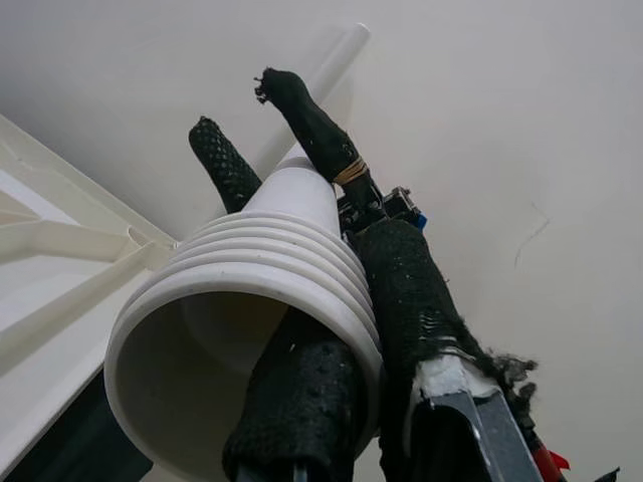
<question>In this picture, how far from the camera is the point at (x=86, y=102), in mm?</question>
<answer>The point at (x=86, y=102) sits about 542 millimeters away.</answer>
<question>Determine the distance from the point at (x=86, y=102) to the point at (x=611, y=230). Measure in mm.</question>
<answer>The distance is about 741 millimeters.</answer>
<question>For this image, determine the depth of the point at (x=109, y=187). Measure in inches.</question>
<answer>About 21.8 inches.</answer>
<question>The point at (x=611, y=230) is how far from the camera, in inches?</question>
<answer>22.2 inches from the camera.</answer>
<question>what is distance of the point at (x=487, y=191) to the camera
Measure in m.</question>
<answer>It's roughly 0.556 meters from the lens.</answer>
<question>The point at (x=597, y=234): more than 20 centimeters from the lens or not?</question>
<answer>yes</answer>
